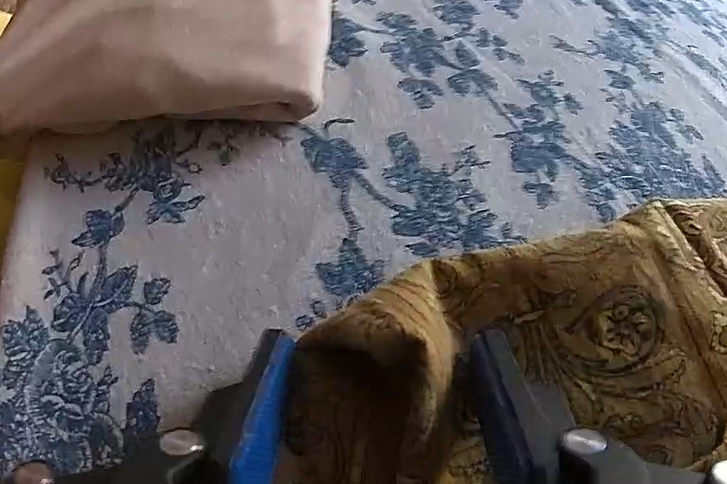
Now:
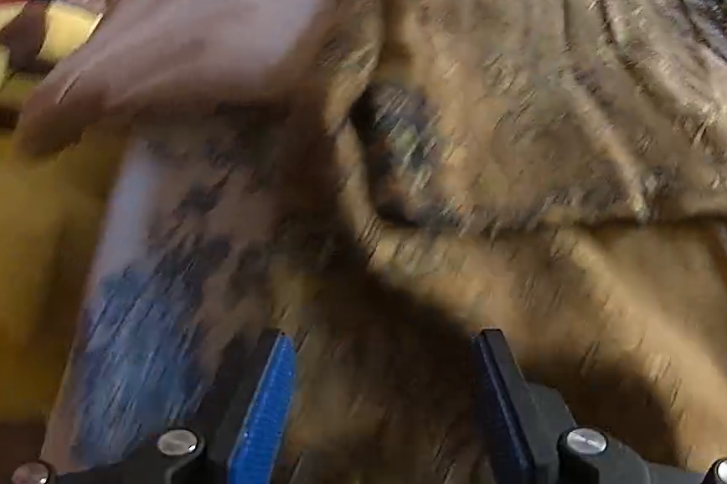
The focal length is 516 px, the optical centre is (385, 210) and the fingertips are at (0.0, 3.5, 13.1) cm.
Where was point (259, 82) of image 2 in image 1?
[159, 93]
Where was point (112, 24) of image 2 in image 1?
[14, 33]
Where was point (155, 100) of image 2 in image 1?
[48, 122]
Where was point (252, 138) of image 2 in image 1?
[159, 149]
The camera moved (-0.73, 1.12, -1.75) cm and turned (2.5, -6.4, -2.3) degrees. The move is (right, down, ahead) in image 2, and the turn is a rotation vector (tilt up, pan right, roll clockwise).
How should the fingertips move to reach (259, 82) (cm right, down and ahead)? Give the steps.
Same point in image 1: (159, 93)
Lens distortion: too large to triangulate
Estimated depth ≈ 17.6 cm
Right of the camera ≈ -4.5 cm
Down from the camera ≈ -4.5 cm
Offset = (right, down, depth) - fingertips = (-4.5, -4.5, 17.6) - (0.0, 3.5, 13.1) = (-4.5, -8.0, 4.5) cm
Would the fingertips close on that exact spot? no
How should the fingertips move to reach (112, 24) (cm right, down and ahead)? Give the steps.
Same point in image 1: (14, 33)
Lens distortion: too large to triangulate
Estimated depth ≈ 20.3 cm
Right of the camera ≈ -12.6 cm
Down from the camera ≈ -8.6 cm
Offset = (right, down, depth) - fingertips = (-12.6, -8.6, 20.3) - (0.0, 3.5, 13.1) = (-12.6, -12.1, 7.2) cm
Would the fingertips close on that exact spot? no
